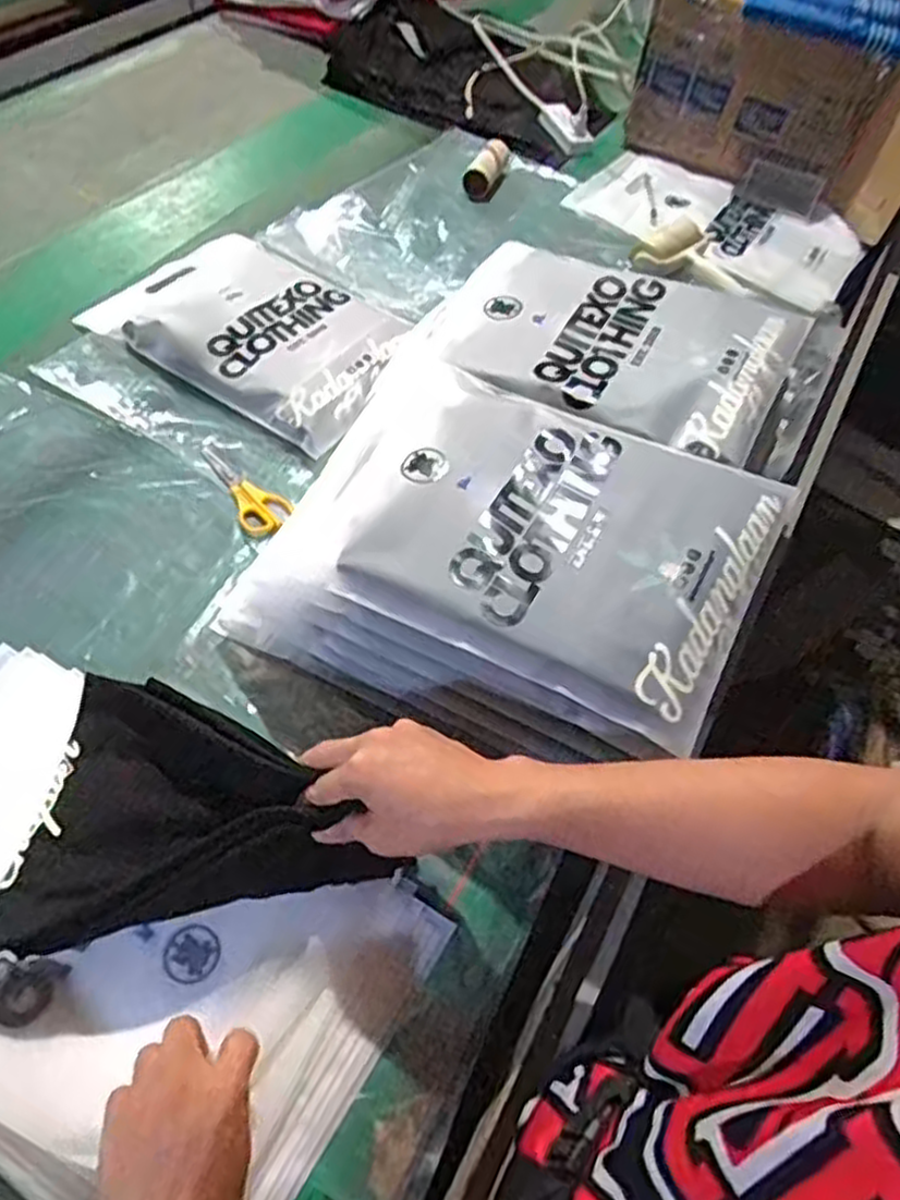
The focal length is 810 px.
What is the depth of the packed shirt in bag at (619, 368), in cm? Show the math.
Edge pixels: (464, 283), (780, 393)
Real span: about 30.2 cm
Span in the image = sqrt((780 - 464)^2 + (393 - 283)^2) = 335 px
Distance = focal length * real span / span in the image = 810 * 30.2 / 335 = 73.0 cm
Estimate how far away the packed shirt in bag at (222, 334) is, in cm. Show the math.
Edge pixels: (105, 299), (344, 434)
Real span: about 30.8 cm
Span in the image = sqrt((344 - 105)^2 + (434 - 299)^2) = 274 px
Distance = focal length * real span / span in the image = 810 * 30.8 / 274 = 91.1 cm
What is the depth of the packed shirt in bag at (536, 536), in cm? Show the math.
Edge pixels: (342, 493), (733, 647)
Real span: about 31.3 cm
Span in the image = sqrt((733 - 342)^2 + (647 - 493)^2) = 420 px
Distance = focal length * real span / span in the image = 810 * 31.3 / 420 = 60.4 cm
